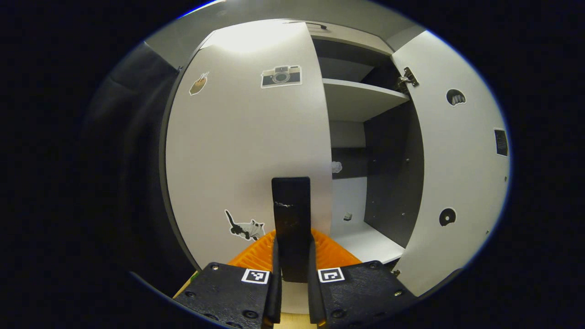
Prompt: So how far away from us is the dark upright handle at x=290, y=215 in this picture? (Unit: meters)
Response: 0.115 m

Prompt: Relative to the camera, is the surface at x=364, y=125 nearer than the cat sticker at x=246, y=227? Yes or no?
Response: No

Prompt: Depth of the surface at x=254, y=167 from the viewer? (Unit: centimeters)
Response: 17.3 cm

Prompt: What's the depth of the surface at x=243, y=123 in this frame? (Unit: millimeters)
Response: 171 mm

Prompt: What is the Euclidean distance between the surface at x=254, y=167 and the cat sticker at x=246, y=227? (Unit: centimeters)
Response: 9.5 cm

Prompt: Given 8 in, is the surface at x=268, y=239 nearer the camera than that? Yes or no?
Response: Yes

